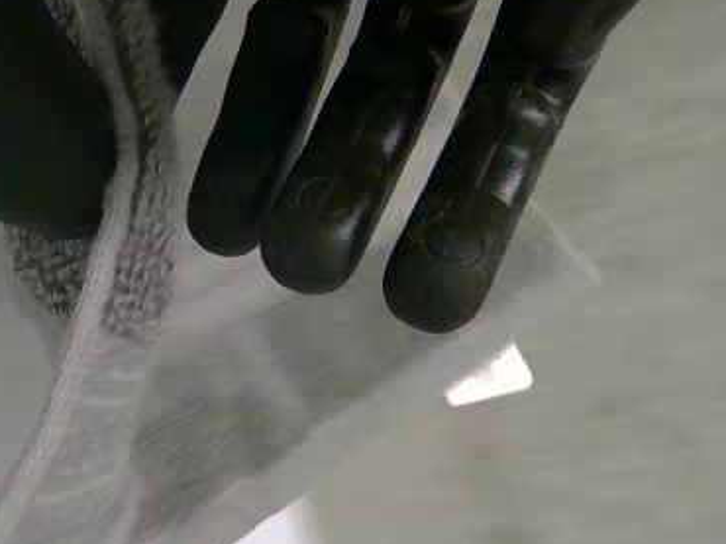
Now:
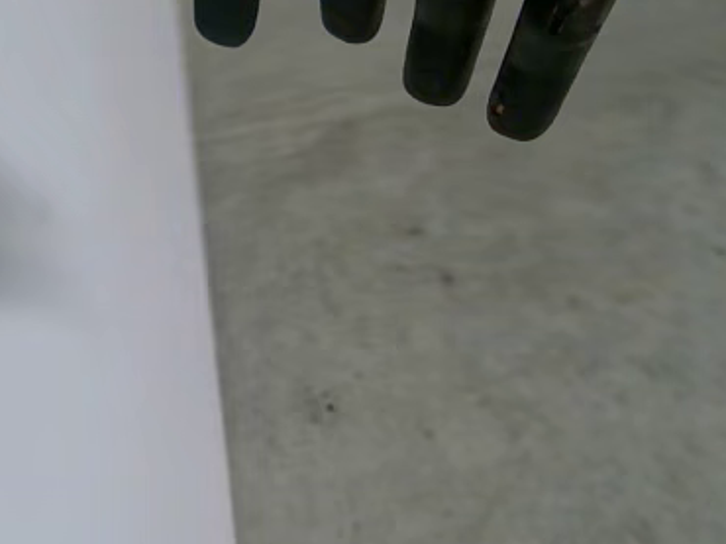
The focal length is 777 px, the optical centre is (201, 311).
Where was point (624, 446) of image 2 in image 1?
[582, 337]
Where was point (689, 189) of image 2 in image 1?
[610, 112]
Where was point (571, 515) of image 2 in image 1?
[545, 399]
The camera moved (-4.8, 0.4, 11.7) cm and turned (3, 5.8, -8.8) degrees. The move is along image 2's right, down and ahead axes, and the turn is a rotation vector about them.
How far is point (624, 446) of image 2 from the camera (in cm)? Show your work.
In image 1: (582, 337)
Lens distortion: small
Without the rotation = (582, 337) rotated by (-3, -5.8, 8.8) degrees = (480, 426)
Disparity in x = 480 - 624 = -144 px
Pixels from centre = 480 - 201 = 279 px
Depth = (focal length * move right - pixels from centre * move ahead) / disparity = (777 * (-4.8) - 279 * 11.7) / (-144) = (-3729.6 - 3264.3) / (-144) = -6993.9 / (-144) = 48.6 cm
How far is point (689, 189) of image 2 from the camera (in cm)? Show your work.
In image 1: (610, 112)
Lens distortion: small
Without the rotation = (610, 112) rotated by (-3, -5.8, 8.8) degrees = (532, 218)
Disparity in x = 532 - 689 = -157 px
Pixels from centre = 532 - 201 = 331 px
Depth = (focal length * move right - pixels from centre * move ahead) / disparity = (777 * (-4.8) - 331 * 11.7) / (-157) = (-3729.6 - 3872.7) / (-157) = -7602.3 / (-157) = 48.4 cm
